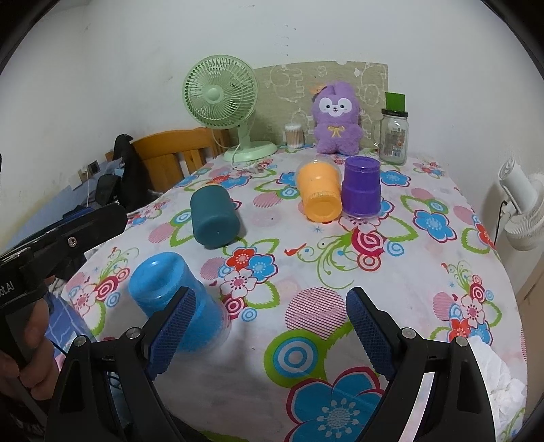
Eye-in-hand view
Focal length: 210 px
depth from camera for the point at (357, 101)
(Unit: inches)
18.2 in
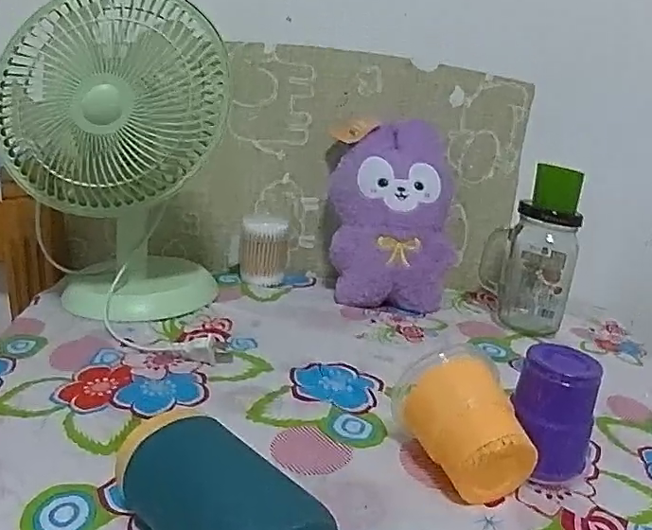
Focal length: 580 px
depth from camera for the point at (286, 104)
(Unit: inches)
26.7 in
